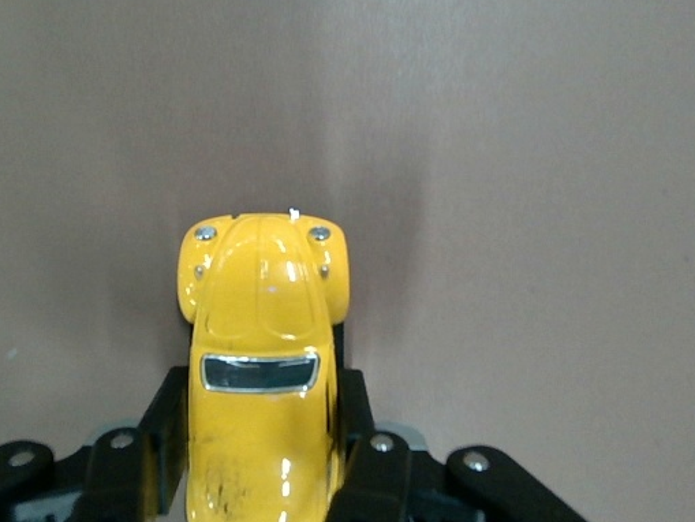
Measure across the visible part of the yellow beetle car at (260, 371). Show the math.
Actual size ≈ 3.7 cm
Opposite edges: (190, 371), (336, 371)
Size in the image = 336 - 190 = 146 px
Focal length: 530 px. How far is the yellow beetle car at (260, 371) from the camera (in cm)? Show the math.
Depth = focal length · actual size / size in the image = 530 · 3.7 / 146 = 13.4 cm
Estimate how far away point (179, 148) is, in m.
0.158
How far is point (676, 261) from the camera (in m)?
0.162
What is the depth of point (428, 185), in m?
0.160
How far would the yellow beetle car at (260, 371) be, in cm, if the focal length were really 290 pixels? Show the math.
Depth = focal length · actual size / size in the image = 290 · 3.7 / 146 = 7.3 cm
